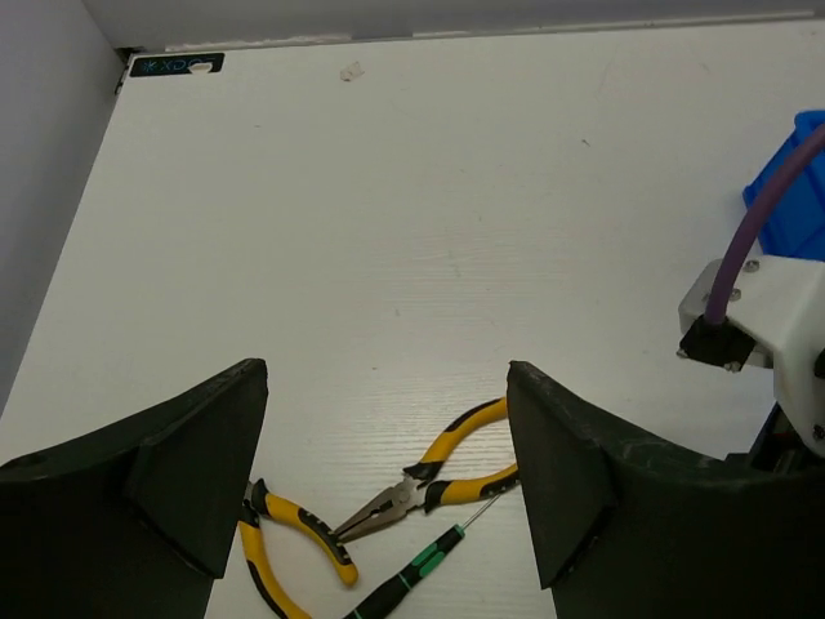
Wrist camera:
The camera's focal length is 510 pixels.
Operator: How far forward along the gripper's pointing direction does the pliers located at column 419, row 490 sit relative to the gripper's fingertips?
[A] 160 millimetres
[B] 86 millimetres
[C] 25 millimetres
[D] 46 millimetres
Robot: D
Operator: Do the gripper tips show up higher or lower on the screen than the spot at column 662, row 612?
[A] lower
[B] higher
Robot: B
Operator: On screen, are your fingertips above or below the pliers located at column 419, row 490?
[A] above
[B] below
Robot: A
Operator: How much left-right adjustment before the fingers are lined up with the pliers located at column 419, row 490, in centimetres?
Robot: right 1.7 centimetres
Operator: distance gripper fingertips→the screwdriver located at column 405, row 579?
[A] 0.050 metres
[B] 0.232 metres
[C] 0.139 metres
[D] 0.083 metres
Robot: B
